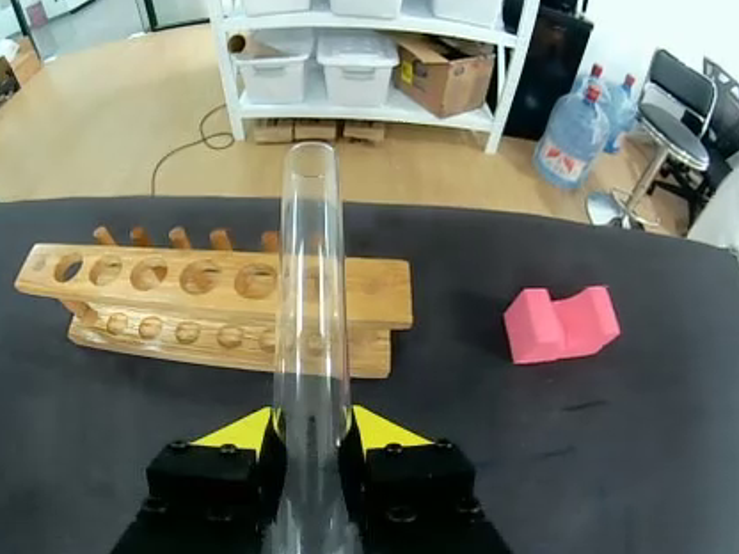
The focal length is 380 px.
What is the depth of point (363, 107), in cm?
142.7
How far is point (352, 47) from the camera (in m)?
1.293
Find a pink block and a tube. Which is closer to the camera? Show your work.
Pink block: at (572, 327), depth ~ 23.1 cm
Tube: at (313, 540), depth ~ 8.2 cm
Compare the depths: 8.2 < 23.1
Closer to the camera: tube
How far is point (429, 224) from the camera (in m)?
0.312
